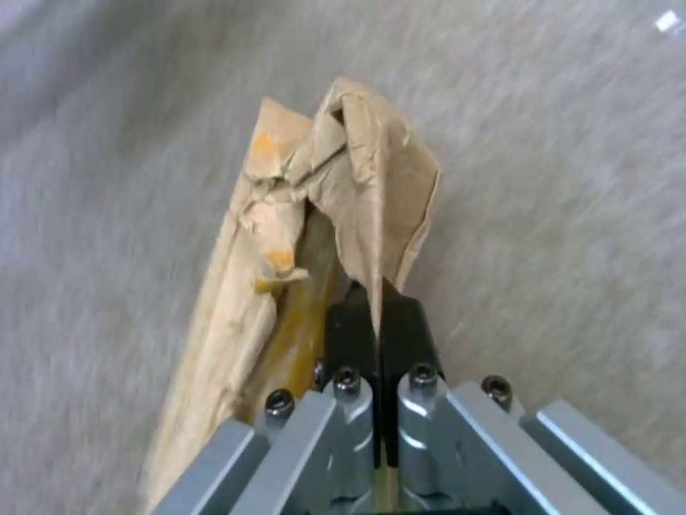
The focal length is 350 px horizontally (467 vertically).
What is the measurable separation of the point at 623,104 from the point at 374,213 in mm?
171

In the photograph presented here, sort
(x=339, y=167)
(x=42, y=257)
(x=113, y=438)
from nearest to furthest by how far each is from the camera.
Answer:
(x=339, y=167) → (x=113, y=438) → (x=42, y=257)

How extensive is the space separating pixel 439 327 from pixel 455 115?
0.343 feet

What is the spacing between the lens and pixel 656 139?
18.0cm

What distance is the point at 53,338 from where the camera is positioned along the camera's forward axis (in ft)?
0.72

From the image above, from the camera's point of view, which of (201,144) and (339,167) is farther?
(201,144)

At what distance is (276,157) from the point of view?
138 millimetres

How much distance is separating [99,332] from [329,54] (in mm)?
209

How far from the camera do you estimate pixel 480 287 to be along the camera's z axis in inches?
6.64

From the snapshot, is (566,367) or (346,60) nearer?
(566,367)

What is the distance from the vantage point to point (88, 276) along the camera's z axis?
0.760 feet

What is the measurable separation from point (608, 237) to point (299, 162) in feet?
0.48

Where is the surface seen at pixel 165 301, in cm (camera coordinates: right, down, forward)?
(-10.6, 2.2, 20.9)

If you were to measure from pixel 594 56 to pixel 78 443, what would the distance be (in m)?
0.34

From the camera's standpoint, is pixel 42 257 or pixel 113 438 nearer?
pixel 113 438

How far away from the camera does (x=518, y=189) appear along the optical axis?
18.5 cm

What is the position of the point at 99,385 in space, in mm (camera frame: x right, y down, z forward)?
(-137, 56, 197)

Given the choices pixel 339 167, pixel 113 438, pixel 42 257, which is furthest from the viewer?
pixel 42 257

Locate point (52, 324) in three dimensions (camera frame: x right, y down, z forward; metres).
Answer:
(-0.185, 0.034, 0.223)

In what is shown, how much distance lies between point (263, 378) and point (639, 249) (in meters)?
0.17

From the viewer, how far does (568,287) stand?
160 millimetres

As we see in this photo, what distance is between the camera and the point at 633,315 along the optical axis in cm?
15.0

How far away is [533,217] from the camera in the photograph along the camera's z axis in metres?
0.18
